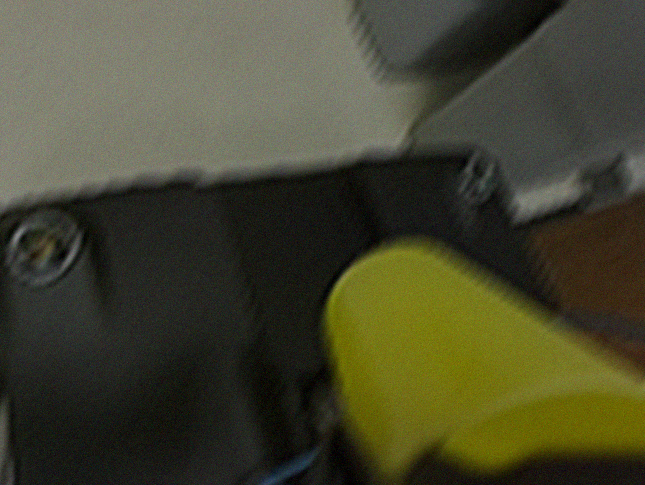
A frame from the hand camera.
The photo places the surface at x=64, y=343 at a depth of 39.0 centimetres.
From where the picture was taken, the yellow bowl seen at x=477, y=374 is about 12.6 centimetres away.
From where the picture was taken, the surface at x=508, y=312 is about 14.9 centimetres away.
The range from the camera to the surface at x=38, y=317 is 38.8 centimetres.
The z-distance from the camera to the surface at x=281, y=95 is 88.2 centimetres.
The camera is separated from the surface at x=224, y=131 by 76.1 centimetres.
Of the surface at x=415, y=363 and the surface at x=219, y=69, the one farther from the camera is the surface at x=219, y=69.
